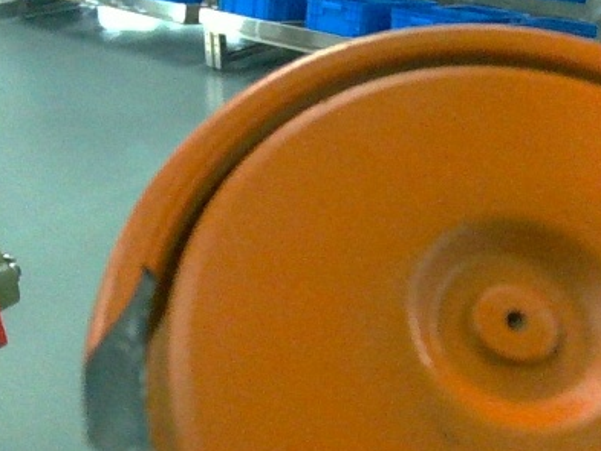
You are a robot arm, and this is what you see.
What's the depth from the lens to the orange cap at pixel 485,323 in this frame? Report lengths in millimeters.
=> Close to 100 millimeters.
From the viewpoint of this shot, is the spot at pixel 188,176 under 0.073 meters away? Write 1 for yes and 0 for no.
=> 0
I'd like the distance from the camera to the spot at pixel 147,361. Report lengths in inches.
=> Depth: 3.8 inches.
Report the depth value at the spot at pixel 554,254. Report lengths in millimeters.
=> Roughly 105 millimeters from the viewpoint.
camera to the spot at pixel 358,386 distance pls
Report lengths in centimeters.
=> Roughly 9.5 centimeters from the viewpoint.
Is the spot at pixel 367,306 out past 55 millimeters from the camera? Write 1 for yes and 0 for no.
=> 1
